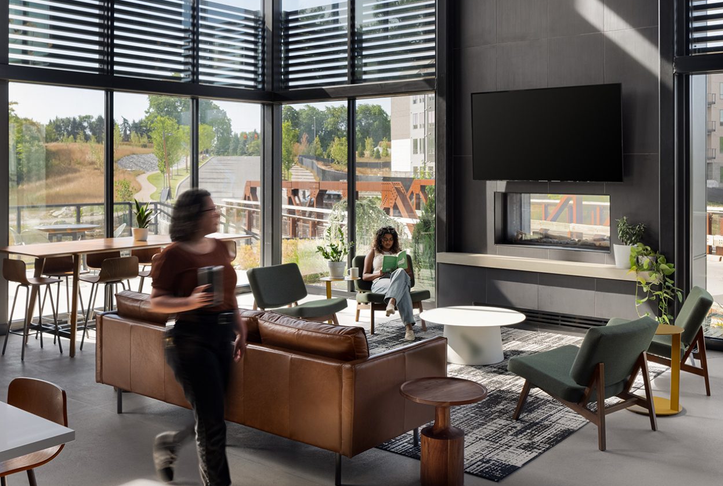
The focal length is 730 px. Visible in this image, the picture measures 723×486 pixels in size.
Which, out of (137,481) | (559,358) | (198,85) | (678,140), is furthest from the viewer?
(198,85)

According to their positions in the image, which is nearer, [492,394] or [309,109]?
[492,394]

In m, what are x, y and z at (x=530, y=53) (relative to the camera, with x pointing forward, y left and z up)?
(7.64, -1.79, 2.02)

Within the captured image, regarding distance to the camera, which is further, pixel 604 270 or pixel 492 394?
pixel 604 270

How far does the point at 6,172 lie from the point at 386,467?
5.34 metres

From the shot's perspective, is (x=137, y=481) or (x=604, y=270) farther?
(x=604, y=270)

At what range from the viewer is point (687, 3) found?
6.64m

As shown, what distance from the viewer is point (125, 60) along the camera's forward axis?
27.5 ft

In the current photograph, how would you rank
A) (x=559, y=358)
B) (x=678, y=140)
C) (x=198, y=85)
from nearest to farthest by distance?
(x=559, y=358) → (x=678, y=140) → (x=198, y=85)

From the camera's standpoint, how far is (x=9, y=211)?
7624 millimetres

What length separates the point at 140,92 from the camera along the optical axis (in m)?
8.55

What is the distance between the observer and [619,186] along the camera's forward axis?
23.4 feet

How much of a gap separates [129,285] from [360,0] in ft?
14.5

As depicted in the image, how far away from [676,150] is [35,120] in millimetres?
6473

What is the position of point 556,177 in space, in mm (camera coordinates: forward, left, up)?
(7392, -1990, 663)

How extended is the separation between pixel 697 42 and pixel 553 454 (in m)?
4.33

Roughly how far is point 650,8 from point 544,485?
4.86 m

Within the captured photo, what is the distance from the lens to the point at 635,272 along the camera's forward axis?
6.88m

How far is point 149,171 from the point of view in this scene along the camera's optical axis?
8801 mm

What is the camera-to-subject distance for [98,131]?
8.31m

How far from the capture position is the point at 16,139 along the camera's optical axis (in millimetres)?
7608

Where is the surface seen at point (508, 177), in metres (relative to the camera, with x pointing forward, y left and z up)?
(7.75, -1.57, 0.70)

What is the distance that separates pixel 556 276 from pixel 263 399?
4246 mm
